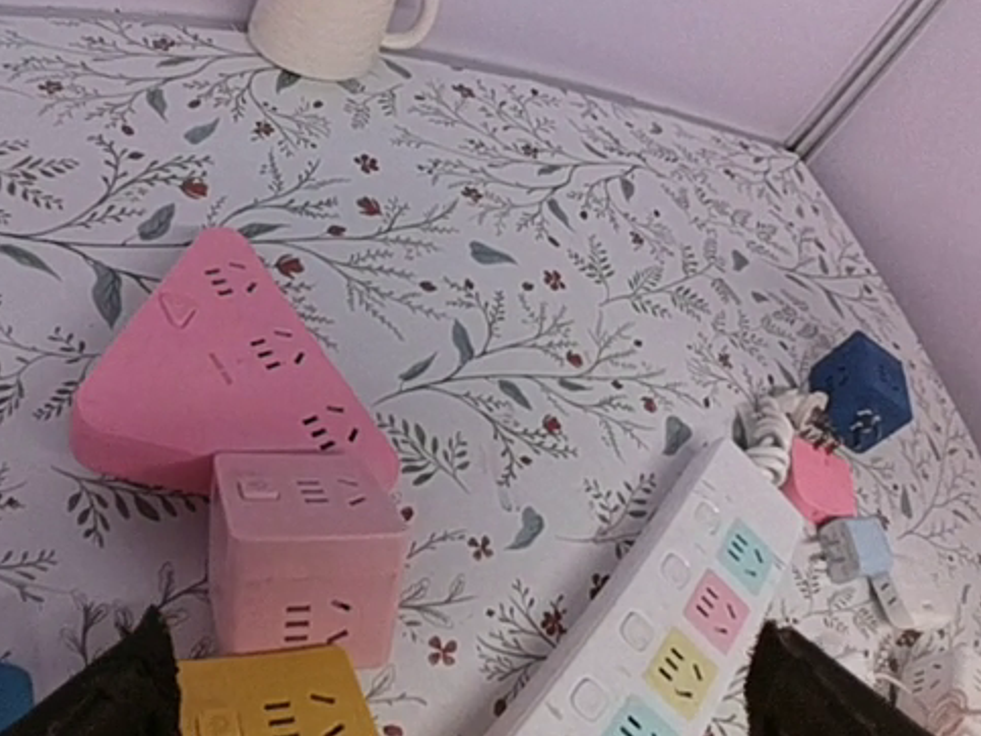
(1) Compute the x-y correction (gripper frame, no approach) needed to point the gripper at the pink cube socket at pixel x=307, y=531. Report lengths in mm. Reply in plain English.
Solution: The sideways and vertical offset from the gripper's axis to the pink cube socket at pixel x=307, y=531 is 48 millimeters to the left and 57 millimeters down.
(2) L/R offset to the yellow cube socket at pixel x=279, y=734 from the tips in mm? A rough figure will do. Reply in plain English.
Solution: Centering the tool tip on the yellow cube socket at pixel x=279, y=734 calls for a sideways translation of 53 millimeters to the left.
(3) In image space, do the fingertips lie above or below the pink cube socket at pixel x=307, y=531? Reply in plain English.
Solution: The fingertips appear below the pink cube socket at pixel x=307, y=531 in the 2D image.
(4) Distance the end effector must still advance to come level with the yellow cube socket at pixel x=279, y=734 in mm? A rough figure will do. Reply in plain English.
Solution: Looking down the gripper's axis, the fingertips are behind the yellow cube socket at pixel x=279, y=734 by 40 millimeters.
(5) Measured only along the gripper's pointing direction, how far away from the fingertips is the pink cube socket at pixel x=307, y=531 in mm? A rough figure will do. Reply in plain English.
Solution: Depth-wise, along the approach, the pink cube socket at pixel x=307, y=531 lies in front of the fingers by 92 millimeters.
